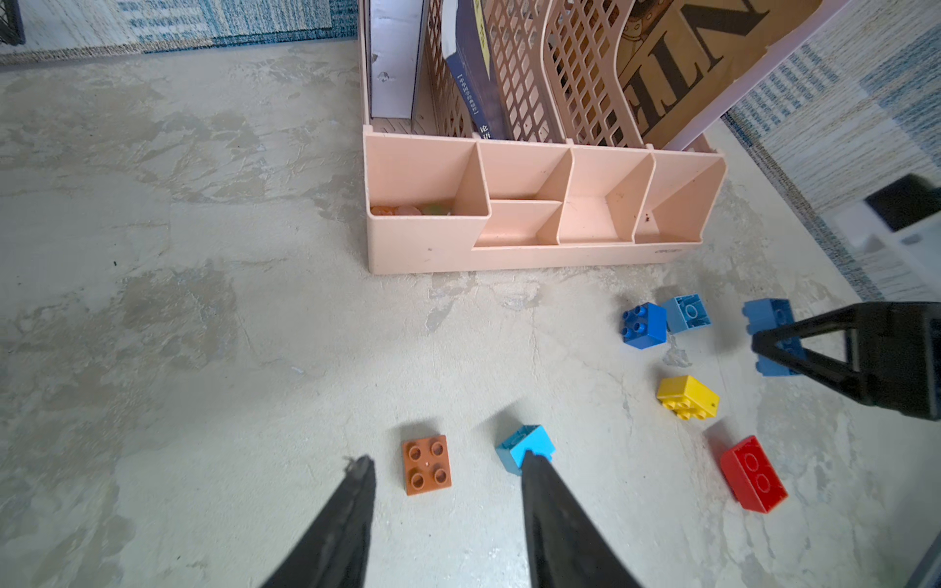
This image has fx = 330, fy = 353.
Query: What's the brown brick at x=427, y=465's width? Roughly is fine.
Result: About 31 mm.
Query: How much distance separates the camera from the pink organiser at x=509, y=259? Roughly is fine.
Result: About 287 mm.
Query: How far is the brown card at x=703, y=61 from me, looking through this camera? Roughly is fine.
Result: About 265 mm.
